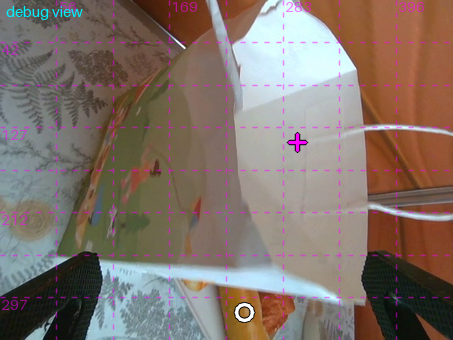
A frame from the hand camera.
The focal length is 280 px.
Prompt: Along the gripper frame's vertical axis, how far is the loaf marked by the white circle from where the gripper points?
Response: Nudge it 0.276 metres down.

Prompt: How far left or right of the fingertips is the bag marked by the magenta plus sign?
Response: Looks like 0.066 metres to the right.

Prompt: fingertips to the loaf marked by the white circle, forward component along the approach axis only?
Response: 0.184 metres or so.

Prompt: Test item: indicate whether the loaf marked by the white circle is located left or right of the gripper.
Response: Right!

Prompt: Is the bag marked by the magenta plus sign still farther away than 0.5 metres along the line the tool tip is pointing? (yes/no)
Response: No.

